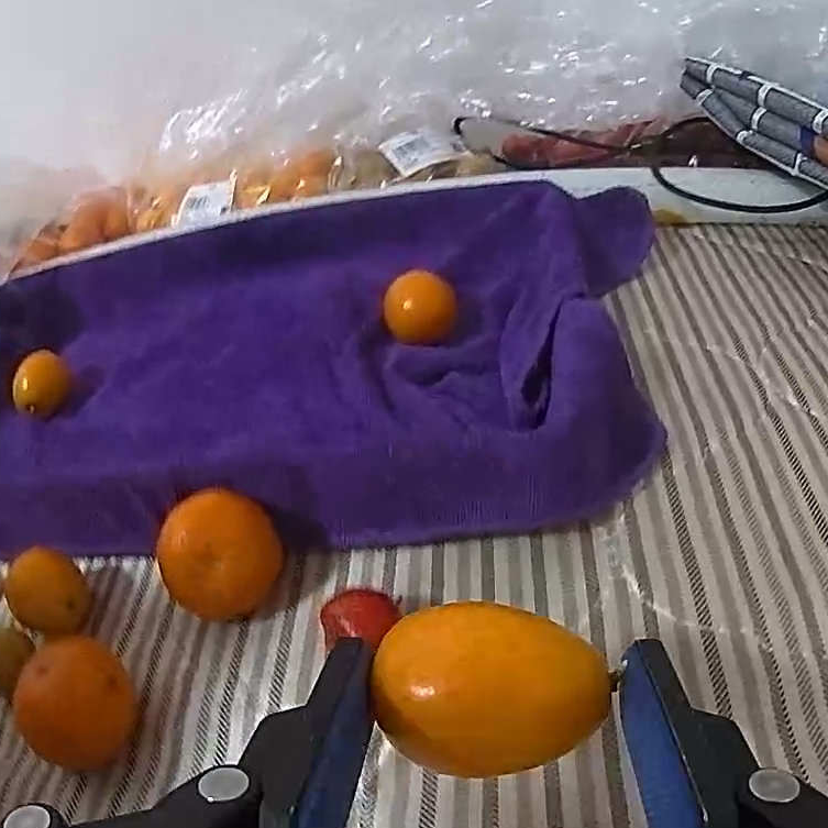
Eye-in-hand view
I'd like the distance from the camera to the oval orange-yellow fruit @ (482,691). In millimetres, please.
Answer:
about 105 mm
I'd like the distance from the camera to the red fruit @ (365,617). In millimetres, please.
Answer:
about 181 mm
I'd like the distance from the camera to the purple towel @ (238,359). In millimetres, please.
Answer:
about 304 mm
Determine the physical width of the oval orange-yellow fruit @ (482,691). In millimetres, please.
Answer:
about 40 mm
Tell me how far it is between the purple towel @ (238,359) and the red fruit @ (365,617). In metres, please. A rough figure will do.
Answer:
about 0.18 m
